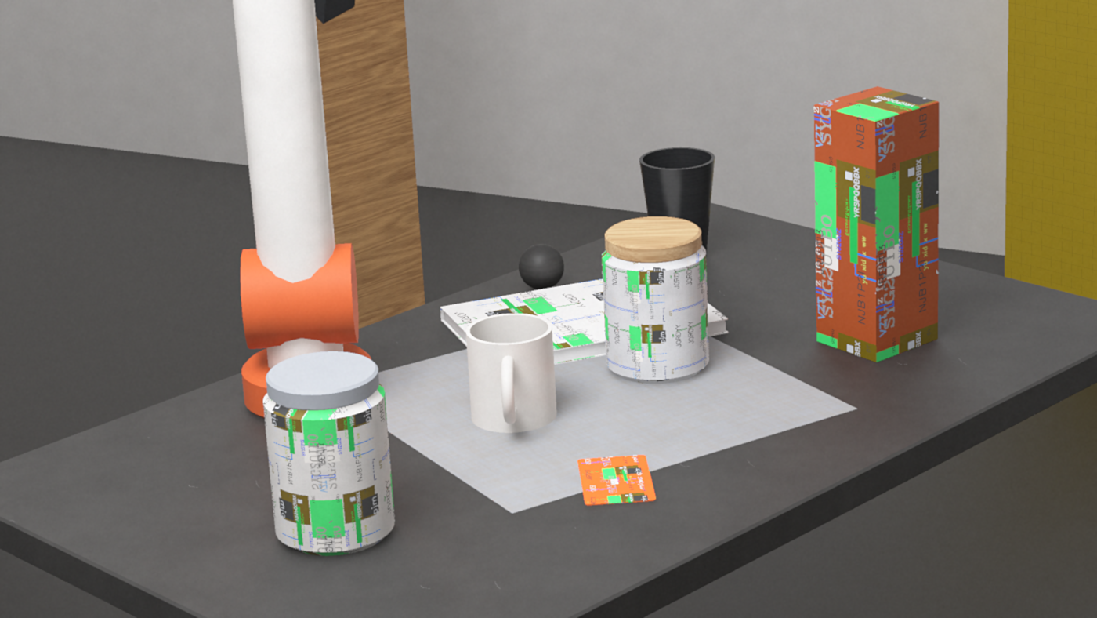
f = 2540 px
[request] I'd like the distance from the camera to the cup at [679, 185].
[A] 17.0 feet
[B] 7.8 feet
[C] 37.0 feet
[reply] B
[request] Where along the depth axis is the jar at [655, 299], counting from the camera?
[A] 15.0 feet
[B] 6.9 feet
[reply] B
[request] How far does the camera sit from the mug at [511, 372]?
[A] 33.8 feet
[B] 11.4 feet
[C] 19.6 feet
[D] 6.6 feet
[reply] D
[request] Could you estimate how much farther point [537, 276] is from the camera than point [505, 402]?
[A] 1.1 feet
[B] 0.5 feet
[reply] A
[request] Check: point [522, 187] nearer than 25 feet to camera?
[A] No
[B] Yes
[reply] B
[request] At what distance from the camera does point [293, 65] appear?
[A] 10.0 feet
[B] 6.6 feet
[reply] B
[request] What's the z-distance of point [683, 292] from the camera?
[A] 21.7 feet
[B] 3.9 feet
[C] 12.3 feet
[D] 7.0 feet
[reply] D
